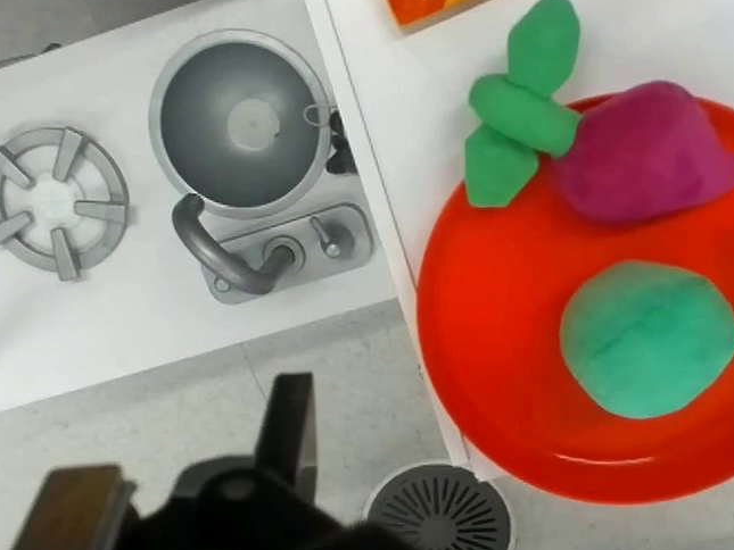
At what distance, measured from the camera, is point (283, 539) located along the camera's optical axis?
0.101m

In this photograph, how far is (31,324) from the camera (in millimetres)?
816

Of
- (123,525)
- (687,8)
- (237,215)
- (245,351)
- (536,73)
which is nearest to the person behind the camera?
(123,525)

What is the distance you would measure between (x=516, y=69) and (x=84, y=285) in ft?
1.924

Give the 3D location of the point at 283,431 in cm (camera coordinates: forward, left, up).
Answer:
(13.0, 1.3, -2.5)

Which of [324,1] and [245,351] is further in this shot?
[245,351]

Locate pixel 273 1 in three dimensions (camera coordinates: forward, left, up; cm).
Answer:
(73.2, 8.0, 23.5)

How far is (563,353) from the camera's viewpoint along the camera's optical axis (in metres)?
0.348

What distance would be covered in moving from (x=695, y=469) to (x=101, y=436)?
114.1 centimetres

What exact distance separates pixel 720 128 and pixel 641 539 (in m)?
1.035

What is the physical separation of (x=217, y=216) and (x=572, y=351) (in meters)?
0.498

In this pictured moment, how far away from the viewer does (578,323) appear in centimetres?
33.7

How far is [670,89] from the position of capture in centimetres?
31.9

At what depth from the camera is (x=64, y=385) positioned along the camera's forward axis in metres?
0.826

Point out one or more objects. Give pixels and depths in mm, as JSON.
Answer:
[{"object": "orange plate", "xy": [487, 328], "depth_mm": 375}, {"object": "toy sink", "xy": [239, 124], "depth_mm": 781}]

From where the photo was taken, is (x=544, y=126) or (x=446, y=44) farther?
(x=446, y=44)

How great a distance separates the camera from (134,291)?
80.0 centimetres

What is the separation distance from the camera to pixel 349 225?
0.747m
